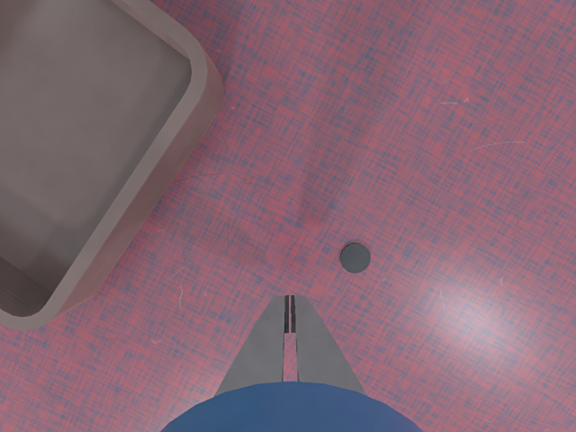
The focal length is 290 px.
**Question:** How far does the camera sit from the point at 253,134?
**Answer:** 18.0 cm

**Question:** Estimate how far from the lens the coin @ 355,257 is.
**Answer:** 18.5 cm

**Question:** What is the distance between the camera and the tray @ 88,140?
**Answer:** 18.0 cm

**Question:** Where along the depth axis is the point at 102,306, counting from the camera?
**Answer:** 19.5 cm

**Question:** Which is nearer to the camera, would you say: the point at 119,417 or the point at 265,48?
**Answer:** the point at 265,48

